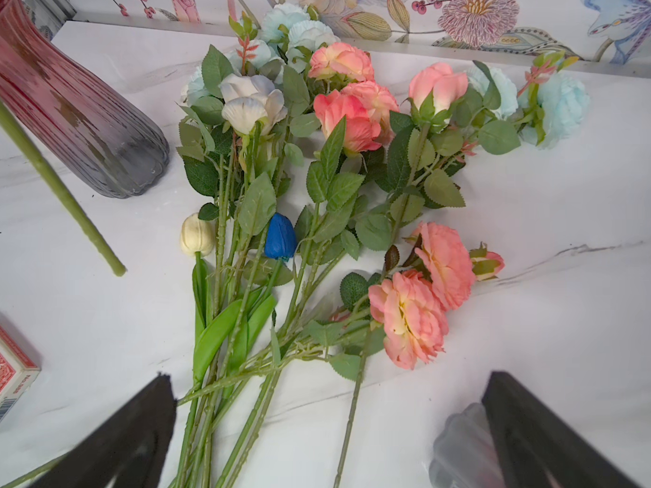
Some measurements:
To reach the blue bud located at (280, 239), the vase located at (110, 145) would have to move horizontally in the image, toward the right.
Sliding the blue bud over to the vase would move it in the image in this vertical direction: up.
